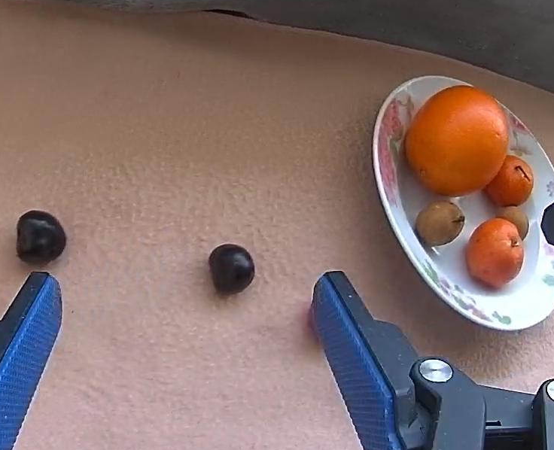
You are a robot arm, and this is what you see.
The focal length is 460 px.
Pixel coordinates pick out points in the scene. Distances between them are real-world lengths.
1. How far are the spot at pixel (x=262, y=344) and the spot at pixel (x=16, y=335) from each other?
around 6.0 in
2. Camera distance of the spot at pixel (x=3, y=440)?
around 2.6 in
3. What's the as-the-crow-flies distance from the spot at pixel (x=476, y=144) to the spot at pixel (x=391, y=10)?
around 4.2 in
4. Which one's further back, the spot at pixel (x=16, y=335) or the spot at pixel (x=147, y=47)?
the spot at pixel (x=147, y=47)
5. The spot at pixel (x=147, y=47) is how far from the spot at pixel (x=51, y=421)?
around 8.6 in
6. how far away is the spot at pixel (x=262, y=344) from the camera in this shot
around 8.8 in
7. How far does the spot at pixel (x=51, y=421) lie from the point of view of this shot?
around 6.8 in
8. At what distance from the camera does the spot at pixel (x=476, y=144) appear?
around 9.8 in
